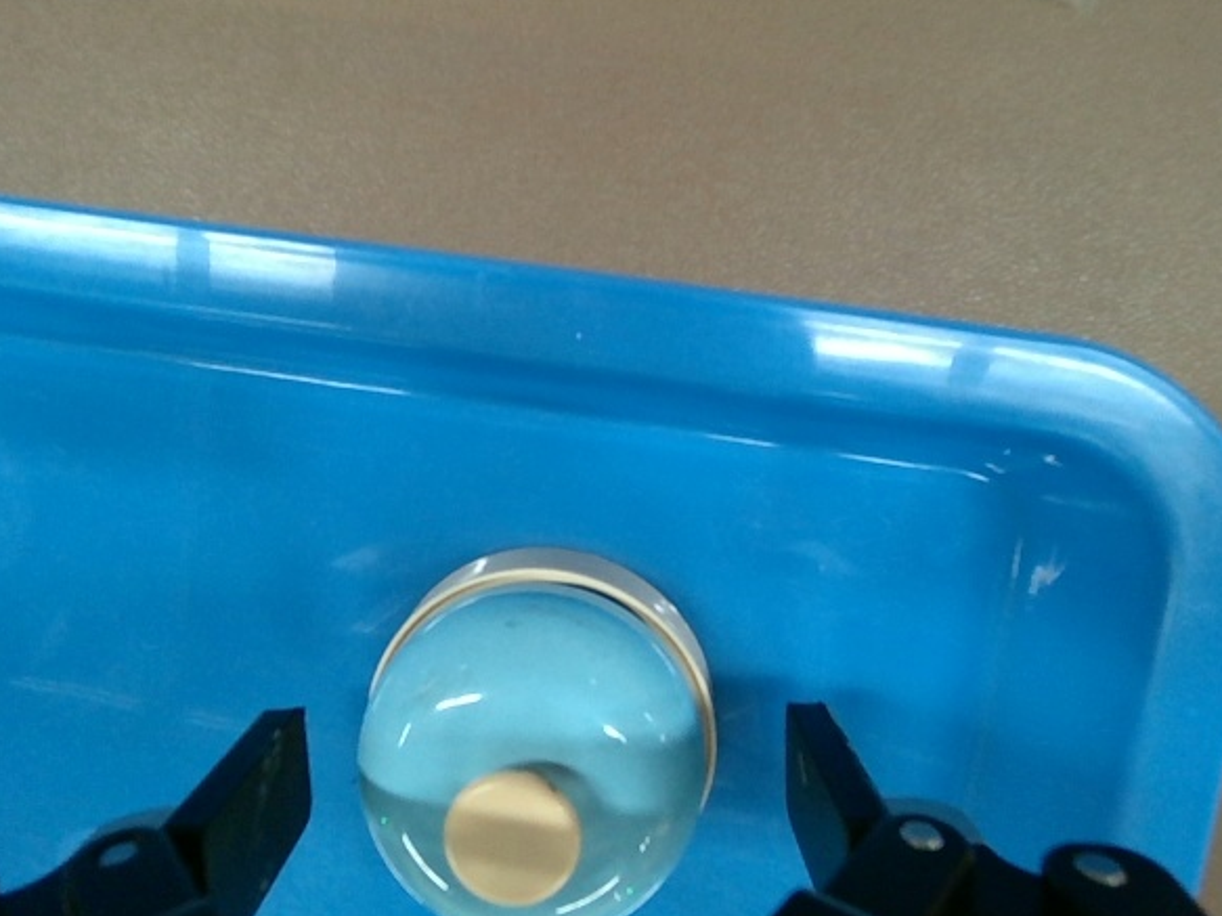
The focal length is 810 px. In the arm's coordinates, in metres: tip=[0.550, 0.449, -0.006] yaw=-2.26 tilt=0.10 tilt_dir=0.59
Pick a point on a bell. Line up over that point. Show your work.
Bell: at (537, 728)
Spot straight below the gripper: (546, 719)
Error right in the picture ≈ 0.005 m
Error up in the picture ≈ 0.017 m
Picture right, in the arm's axes = (cos(yaw), sin(yaw)) = (cos(-2.26), sin(-2.26)) = (-0.636, -0.772)
Picture up, in the arm's axes = (-sin(yaw), cos(yaw)) = (0.772, -0.636)
Move = error right · picture right + error up · picture up = 0.005 · (-0.636, -0.772) + 0.017 · (0.772, -0.636) = (0.010, -0.015) m
New position = tip + move = (0.550, 0.449) + (0.010, -0.015) = (0.560, 0.434) m
Length of the move = √(0.010² + (-0.015)²) = 0.018 m
Lined up already (within 0.02 m)? 0.018 < 0.02, so yes
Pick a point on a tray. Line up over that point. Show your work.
Tray: at (554, 317)
Spot straight below the gripper: (546, 719)
Error right in the picture ≈ 0.008 m
Error up in the picture ≈ 0.079 m
Picture right, in the arm's axes = (cos(yaw), sin(yaw)) = (cos(-2.26), sin(-2.26)) = (-0.636, -0.772)
Picture up, in the arm's axes = (-sin(yaw), cos(yaw)) = (0.772, -0.636)
Move = error right · picture right + error up · picture up = 0.008 · (-0.636, -0.772) + 0.079 · (0.772, -0.636) = (0.056, -0.056) m
New position = tip + move = (0.550, 0.449) + (0.056, -0.056) = (0.606, 0.393) m
Length of the move = √(0.056² + (-0.056)²) = 0.079 m
Lined up already (within 0.02 m)? 0.079 ≥ 0.02, so no
